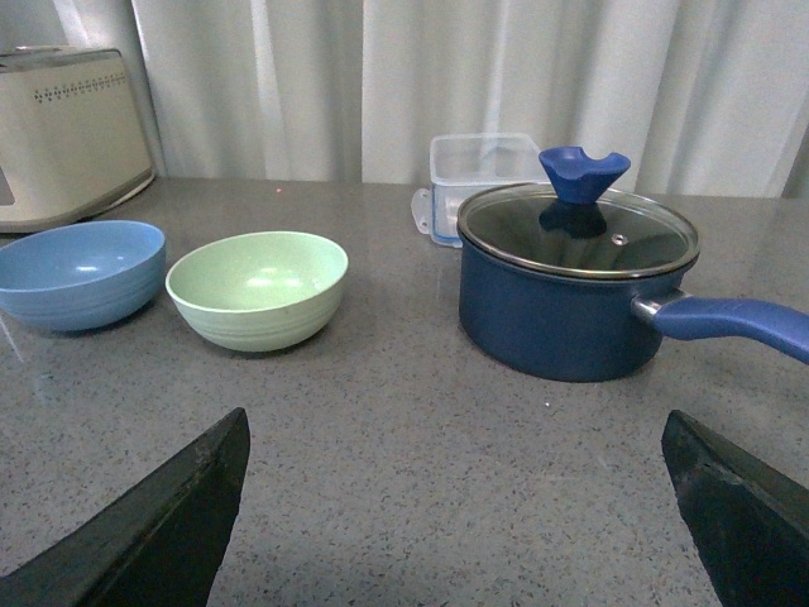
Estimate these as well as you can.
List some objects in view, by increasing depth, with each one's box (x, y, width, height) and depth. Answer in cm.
1. blue pot with lid: [458, 147, 351, 235]; 29.7 cm
2. light green bowl: [166, 231, 183, 121]; 43.0 cm
3. blue bowl: [0, 220, 166, 111]; 45.3 cm
4. beige toaster: [0, 47, 154, 186]; 57.8 cm
5. white curtain: [0, 0, 809, 197]; 66.2 cm
6. clear plastic container: [411, 133, 136, 114]; 69.1 cm

